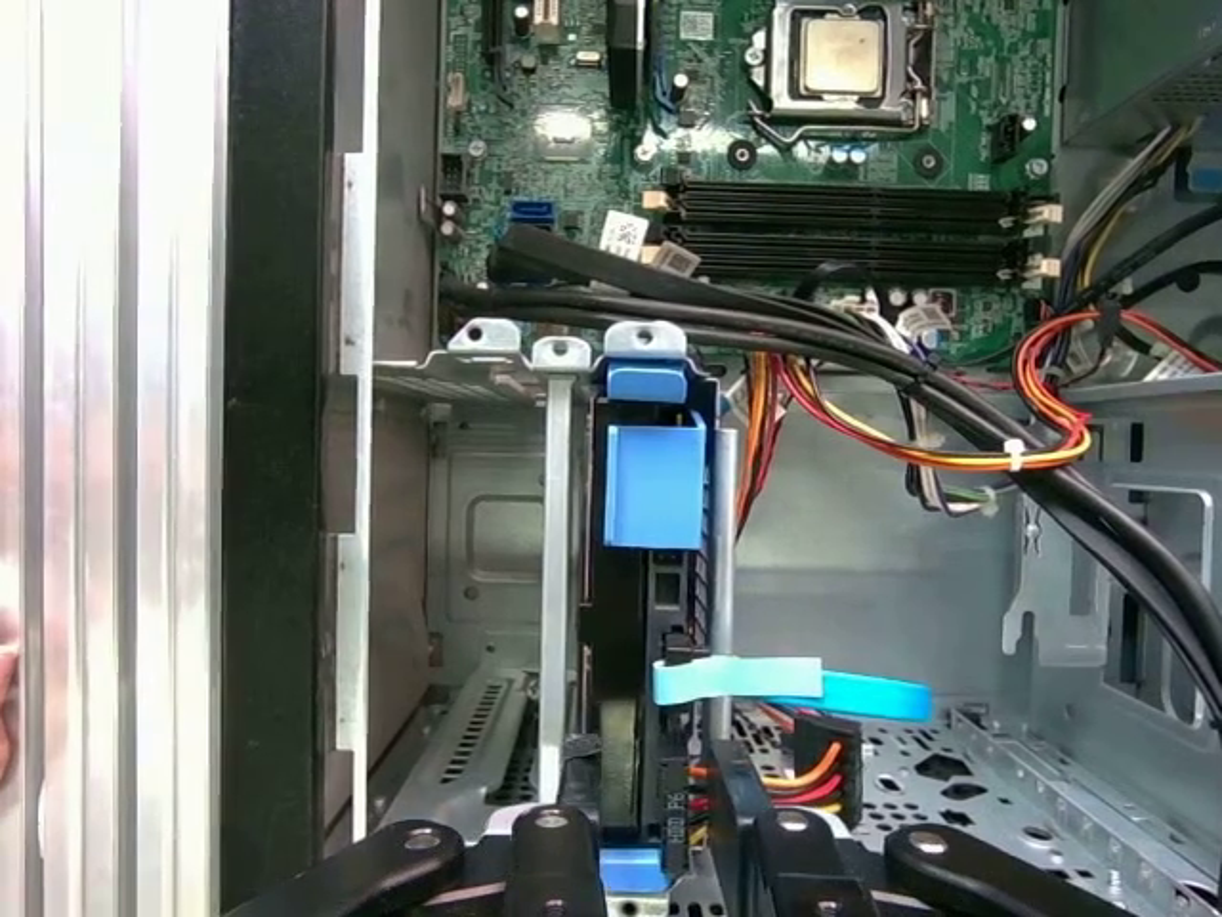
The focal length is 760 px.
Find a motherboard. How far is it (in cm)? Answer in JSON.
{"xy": [760, 142], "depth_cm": 29.9}
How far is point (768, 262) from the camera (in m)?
0.293
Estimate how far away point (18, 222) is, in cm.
31.5
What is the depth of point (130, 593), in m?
0.321
